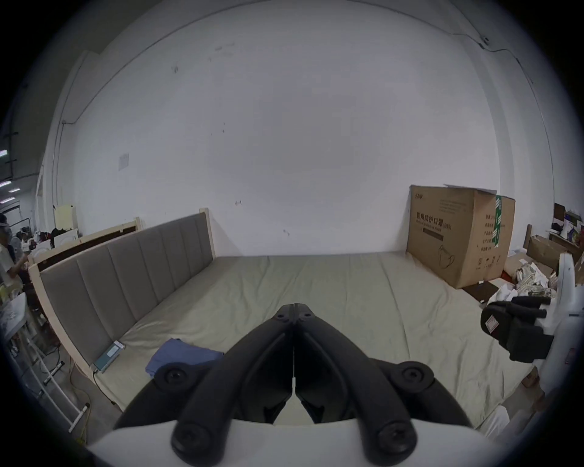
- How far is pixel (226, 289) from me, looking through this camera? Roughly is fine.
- Looks like 80 centimetres.
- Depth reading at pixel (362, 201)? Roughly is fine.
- About 110 centimetres.
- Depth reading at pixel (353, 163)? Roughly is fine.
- Roughly 104 centimetres.
